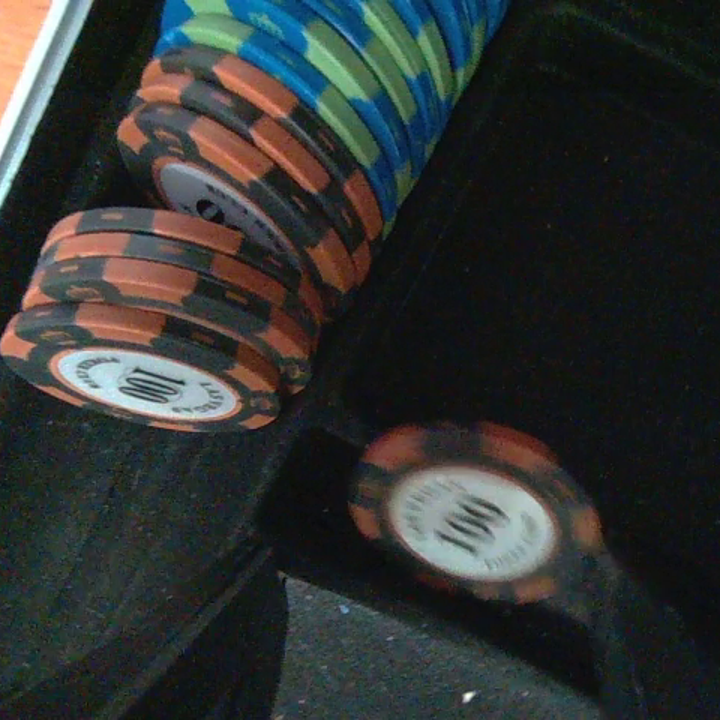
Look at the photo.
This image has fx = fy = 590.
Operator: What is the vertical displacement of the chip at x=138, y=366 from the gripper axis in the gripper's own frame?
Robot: up by 3.5 cm
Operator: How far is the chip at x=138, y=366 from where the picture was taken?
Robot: 8.3 cm
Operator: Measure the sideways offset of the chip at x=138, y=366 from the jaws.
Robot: left by 4.3 cm
